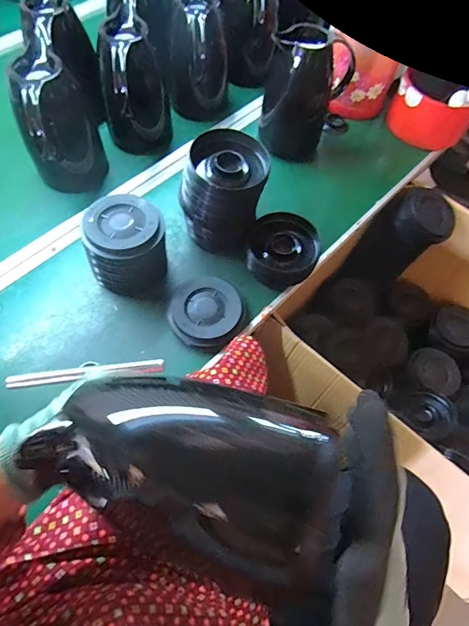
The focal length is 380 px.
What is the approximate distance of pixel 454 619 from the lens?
1.12m

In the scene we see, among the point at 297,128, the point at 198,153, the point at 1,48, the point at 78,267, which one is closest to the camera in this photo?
the point at 198,153

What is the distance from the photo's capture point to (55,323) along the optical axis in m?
0.60

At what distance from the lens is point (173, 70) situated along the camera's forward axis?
0.76 m

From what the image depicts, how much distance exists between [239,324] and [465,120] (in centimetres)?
64.5

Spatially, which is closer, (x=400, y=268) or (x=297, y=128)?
(x=297, y=128)

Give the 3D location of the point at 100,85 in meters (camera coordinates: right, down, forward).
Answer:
(-0.241, -0.410, 0.686)

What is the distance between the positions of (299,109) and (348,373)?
56.4 cm

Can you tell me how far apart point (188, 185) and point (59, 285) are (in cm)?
26.6

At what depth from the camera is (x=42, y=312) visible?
60.4 cm

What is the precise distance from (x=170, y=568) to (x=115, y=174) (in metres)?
0.68

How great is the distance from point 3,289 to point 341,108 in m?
0.78

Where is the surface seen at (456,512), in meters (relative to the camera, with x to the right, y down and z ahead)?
(0.347, 0.311, 0.592)

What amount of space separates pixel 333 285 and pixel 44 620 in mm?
840

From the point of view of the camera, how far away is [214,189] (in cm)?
58.9

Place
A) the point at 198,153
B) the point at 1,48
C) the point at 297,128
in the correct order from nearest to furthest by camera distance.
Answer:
the point at 198,153 < the point at 297,128 < the point at 1,48

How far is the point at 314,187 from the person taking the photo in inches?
31.54

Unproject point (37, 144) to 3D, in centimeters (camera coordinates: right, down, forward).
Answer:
(-30.7, -26.2, 59.2)

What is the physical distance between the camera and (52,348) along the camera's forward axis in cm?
58.5

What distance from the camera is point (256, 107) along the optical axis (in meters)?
0.82

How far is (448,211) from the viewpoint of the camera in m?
0.80

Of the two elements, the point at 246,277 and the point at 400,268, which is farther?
the point at 400,268

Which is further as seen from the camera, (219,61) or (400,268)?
(400,268)
